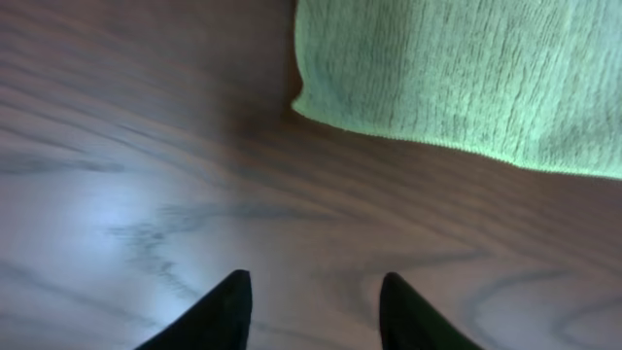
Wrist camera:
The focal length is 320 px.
gripper line to the lime cloth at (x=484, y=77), vertical (wrist cam): 0.04 m up
axial distance tip to the lime cloth: 0.12 m
the lime cloth left or right of hand: right
